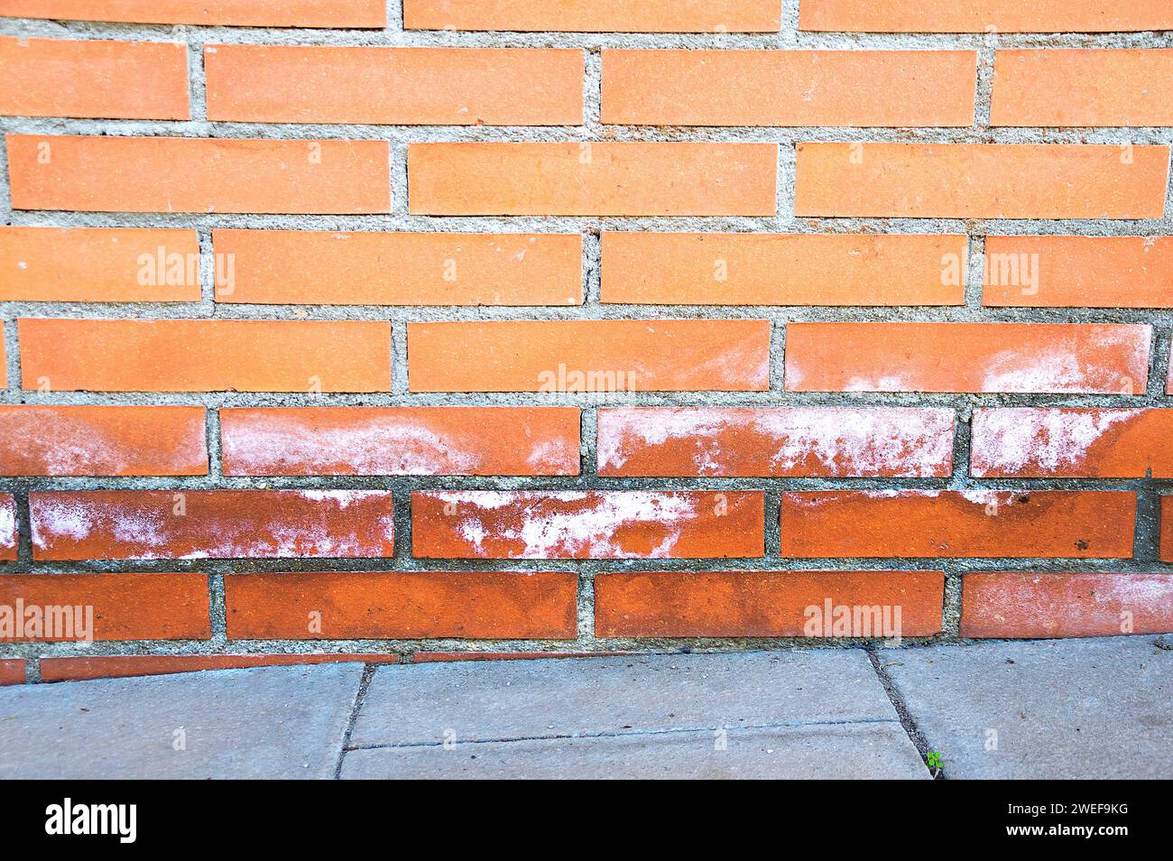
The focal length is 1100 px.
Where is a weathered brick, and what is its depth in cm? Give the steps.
Position in the image: (198, 174)
Opposite edges: (11, 171), (387, 177)
Apparent size = √((387 - 11)² + (177 - 171)²) = 376 px
Physical size ≈ 24.2 cm
Distance = focal length · physical size / apparent size = 1100 · 24.2 / 376 = 70.8 cm
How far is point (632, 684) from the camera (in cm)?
72.2
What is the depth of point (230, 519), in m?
0.735
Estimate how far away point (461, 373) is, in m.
0.729
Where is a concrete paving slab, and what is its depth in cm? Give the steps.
Position in the image: (661, 755)
Opposite edges: (343, 765), (915, 751)
Apparent size = √((915 - 343)² + (765 - 751)²) = 572 px
Physical size ≈ 33.5 cm
Distance = focal length · physical size / apparent size = 1100 · 33.5 / 572 = 64.4 cm
